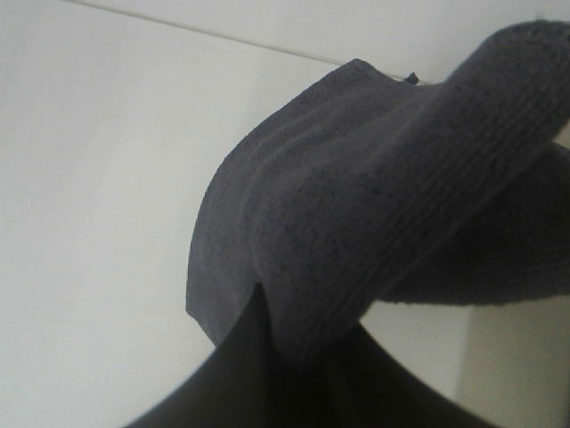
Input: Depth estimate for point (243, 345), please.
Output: about 8.5 cm
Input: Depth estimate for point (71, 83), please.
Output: about 47.1 cm
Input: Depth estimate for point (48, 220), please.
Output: about 43.8 cm
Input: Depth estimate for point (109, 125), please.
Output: about 45.8 cm
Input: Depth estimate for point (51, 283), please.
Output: about 42.3 cm
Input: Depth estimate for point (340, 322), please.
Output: about 9.0 cm
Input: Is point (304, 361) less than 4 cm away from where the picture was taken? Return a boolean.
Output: false
